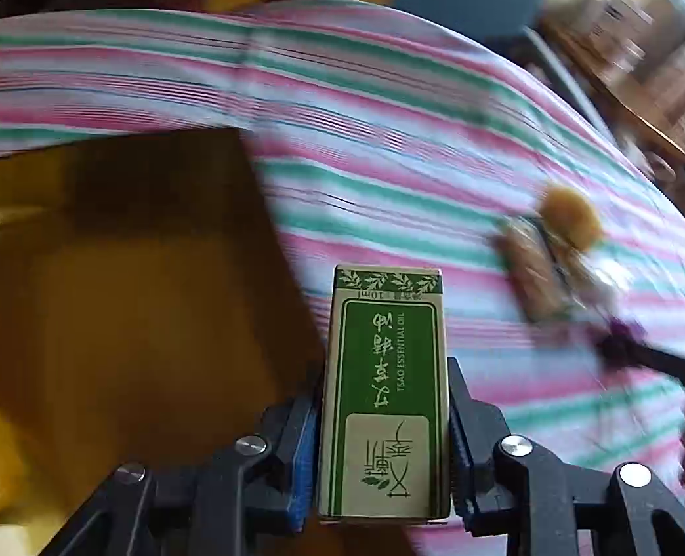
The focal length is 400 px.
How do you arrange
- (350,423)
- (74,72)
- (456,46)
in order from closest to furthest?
(350,423) → (74,72) → (456,46)

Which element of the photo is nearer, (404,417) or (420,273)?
(404,417)

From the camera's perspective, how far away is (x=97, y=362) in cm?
18.4

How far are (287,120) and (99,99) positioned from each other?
0.164m

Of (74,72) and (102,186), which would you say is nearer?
(102,186)

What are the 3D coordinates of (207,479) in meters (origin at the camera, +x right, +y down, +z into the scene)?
(-0.027, 0.039, 0.068)

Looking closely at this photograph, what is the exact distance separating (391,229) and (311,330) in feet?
0.466

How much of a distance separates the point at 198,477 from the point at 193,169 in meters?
0.207

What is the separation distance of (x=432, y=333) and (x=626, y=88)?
4.493ft

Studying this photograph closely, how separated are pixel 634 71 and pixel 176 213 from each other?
1812mm

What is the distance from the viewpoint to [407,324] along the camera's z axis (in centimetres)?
10.8

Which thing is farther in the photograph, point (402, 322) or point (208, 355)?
point (208, 355)

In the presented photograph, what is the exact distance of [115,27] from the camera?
300mm

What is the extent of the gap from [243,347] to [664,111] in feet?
6.024

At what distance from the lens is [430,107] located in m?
0.393

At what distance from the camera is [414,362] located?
0.332 ft

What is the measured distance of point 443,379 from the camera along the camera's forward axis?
9.8 cm

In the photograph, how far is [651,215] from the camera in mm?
530

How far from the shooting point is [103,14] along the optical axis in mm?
301

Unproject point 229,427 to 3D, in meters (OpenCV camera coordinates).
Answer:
(-0.059, 0.077, 0.193)

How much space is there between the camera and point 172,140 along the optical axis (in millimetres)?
211

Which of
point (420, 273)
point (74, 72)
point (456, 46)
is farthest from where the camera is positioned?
point (456, 46)

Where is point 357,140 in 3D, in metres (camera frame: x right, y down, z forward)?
(0.011, -0.118, 0.334)
